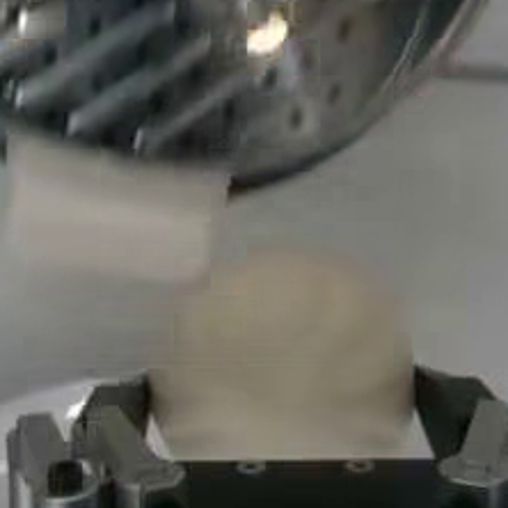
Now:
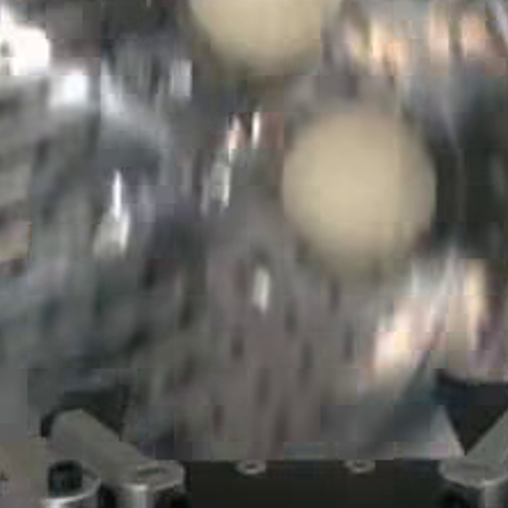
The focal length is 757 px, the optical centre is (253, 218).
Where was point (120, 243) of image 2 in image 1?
out of view
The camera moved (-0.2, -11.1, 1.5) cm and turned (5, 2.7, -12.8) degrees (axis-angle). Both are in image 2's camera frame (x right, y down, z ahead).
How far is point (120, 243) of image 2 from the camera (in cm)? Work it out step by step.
Match in image 1: out of view, so can't triangulate
Depth ≈ 34.6 cm
